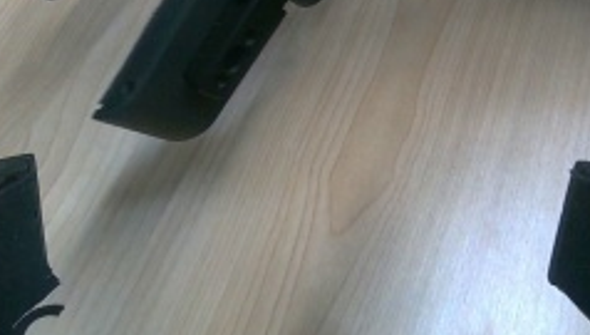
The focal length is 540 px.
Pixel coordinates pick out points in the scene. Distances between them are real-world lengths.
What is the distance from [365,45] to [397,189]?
7.1 cm

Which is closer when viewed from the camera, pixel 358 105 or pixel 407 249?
pixel 407 249

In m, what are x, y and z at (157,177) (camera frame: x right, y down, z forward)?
(-0.054, 0.004, 0.208)

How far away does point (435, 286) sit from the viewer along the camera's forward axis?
19.5 cm

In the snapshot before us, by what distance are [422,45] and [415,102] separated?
0.103 ft

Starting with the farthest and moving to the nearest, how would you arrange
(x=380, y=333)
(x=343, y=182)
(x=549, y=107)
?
1. (x=549, y=107)
2. (x=343, y=182)
3. (x=380, y=333)

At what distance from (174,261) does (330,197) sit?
0.208 ft

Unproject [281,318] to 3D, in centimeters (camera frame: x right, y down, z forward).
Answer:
(-0.5, 5.2, 18.6)

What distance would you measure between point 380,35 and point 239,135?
8.1cm

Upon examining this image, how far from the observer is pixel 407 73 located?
0.781 ft

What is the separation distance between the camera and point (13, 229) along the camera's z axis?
0.073 metres

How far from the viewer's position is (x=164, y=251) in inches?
7.66

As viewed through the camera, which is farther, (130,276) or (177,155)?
(177,155)

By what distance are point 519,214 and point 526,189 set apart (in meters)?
0.012

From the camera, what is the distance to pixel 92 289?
0.187m

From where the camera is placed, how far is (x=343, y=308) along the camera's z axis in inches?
7.45

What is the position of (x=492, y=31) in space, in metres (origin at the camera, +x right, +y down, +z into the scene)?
(0.089, -0.062, 0.251)

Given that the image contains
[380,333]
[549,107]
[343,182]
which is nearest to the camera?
[380,333]

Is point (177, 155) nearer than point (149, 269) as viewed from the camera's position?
No

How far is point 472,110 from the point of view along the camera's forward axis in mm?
231

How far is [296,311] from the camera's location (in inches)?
7.39

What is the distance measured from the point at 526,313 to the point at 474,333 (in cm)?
2.0

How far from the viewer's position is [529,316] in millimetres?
192
